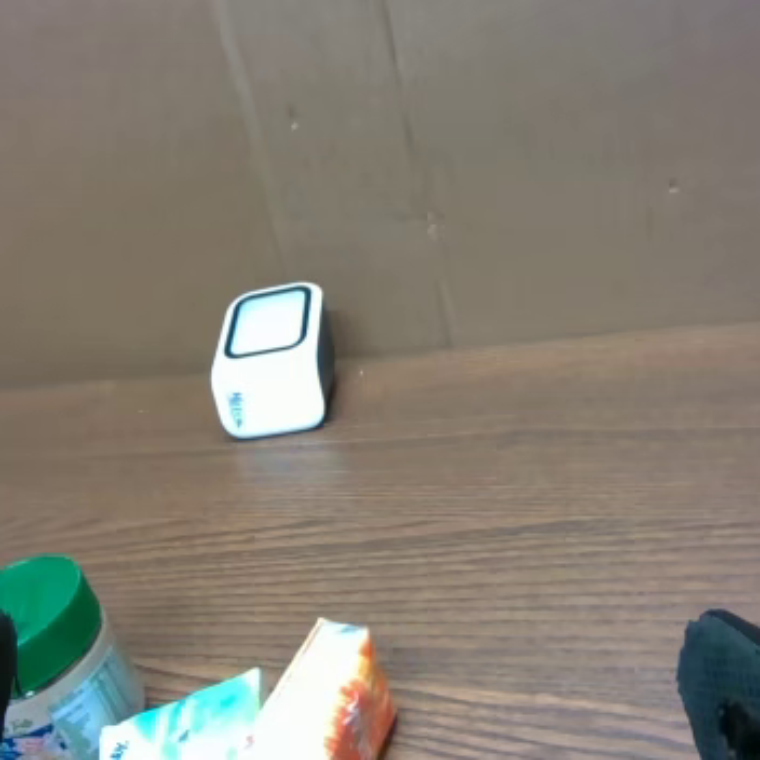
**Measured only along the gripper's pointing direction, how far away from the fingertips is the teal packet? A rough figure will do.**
0.12 m

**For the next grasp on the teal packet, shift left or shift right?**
left

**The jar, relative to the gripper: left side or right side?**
left

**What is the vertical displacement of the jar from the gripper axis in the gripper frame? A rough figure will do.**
down by 0.16 m

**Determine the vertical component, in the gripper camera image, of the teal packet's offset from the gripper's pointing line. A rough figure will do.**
down by 0.18 m

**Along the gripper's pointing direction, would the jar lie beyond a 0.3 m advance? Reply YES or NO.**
NO

